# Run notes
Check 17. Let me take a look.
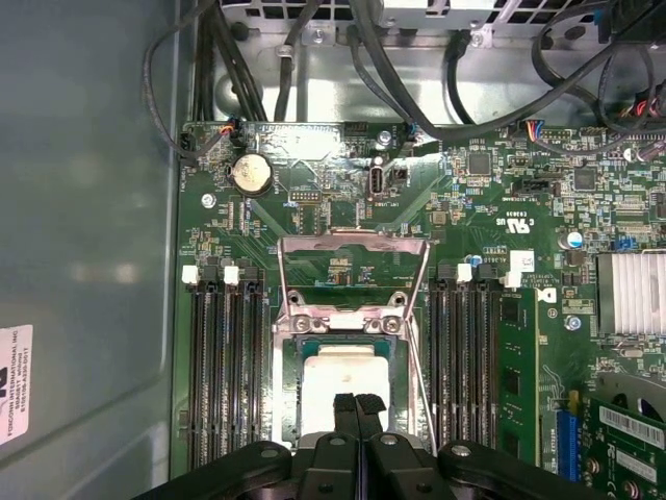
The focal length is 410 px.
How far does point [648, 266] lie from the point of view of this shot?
Roughly 21.2 cm
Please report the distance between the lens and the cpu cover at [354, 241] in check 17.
Roughly 21.7 cm
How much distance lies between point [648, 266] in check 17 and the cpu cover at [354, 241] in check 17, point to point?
Roughly 15.4 cm
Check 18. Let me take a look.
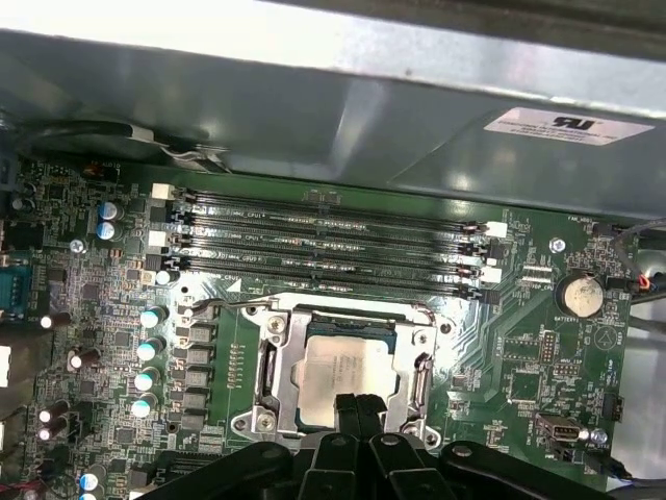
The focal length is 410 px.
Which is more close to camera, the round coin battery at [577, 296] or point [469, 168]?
Point [469, 168]
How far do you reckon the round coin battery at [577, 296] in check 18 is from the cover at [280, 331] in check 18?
Roughly 14.5 cm
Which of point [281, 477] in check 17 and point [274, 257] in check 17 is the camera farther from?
Point [274, 257] in check 17
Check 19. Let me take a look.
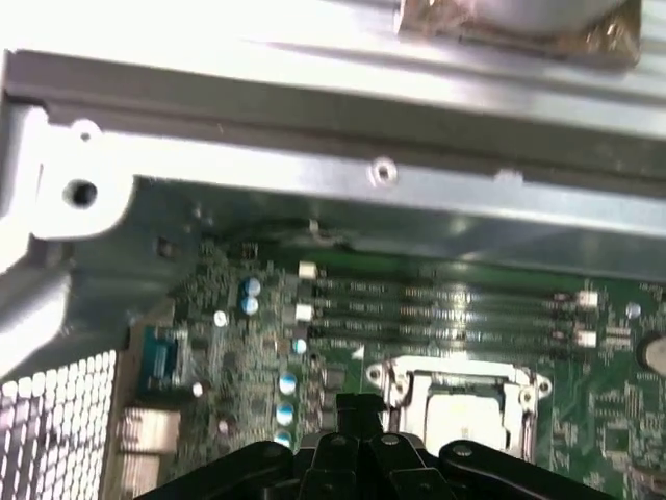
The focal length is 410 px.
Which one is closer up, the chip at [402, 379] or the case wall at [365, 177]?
The case wall
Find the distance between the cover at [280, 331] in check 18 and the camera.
Roughly 19.1 cm
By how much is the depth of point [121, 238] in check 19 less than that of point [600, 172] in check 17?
12.5 cm
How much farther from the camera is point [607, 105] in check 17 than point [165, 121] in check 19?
17.1 cm
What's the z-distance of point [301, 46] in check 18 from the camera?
Roughly 4.7 cm
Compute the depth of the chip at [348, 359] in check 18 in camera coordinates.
Roughly 19.2 cm
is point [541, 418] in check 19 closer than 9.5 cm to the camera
Nope
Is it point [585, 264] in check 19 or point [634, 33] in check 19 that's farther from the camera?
Point [634, 33] in check 19
